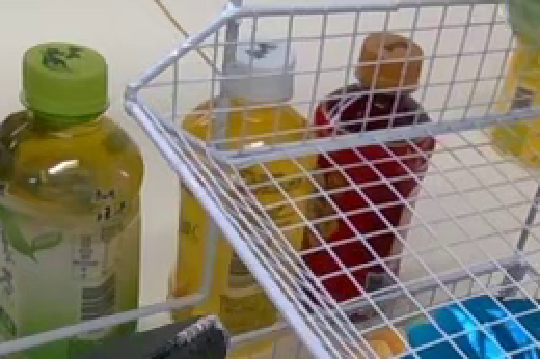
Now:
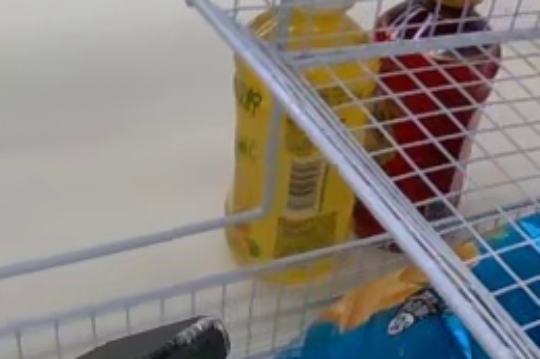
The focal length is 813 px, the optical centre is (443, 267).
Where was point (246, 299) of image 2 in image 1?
out of view
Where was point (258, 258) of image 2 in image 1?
hidden
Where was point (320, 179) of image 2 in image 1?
hidden
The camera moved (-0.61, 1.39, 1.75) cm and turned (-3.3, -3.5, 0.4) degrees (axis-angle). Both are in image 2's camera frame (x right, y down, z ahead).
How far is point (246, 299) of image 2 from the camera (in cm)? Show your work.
Match in image 1: out of view, so can't triangulate
Depth by eye ~ 37.1 cm
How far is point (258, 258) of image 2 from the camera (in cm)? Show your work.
Match in image 1: hidden, so can't triangulate
Depth by eye ~ 37.3 cm
